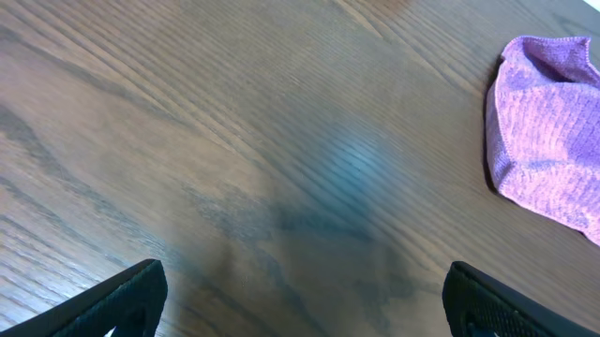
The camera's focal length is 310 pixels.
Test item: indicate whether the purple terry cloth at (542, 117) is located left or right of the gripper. Right
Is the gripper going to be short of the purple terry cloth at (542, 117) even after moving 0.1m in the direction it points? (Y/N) Y
